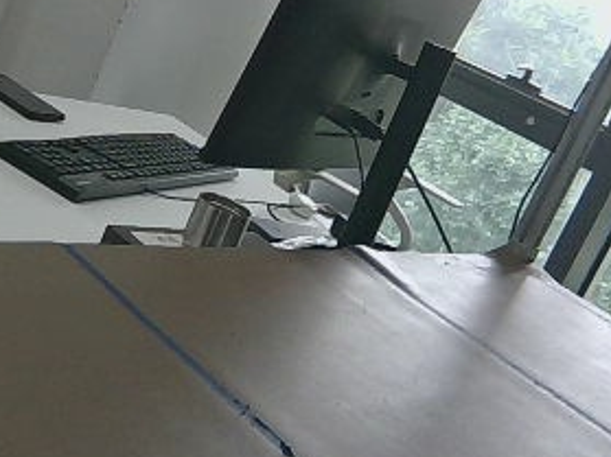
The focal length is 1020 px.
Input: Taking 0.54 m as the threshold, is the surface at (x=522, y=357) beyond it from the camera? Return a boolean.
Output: true
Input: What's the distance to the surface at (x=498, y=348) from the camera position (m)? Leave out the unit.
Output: 1.036
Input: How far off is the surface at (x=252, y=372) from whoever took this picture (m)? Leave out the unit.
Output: 0.738
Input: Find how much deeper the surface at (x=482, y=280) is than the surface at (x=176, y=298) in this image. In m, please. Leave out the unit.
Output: 0.457
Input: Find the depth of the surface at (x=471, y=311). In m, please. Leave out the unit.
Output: 1.108
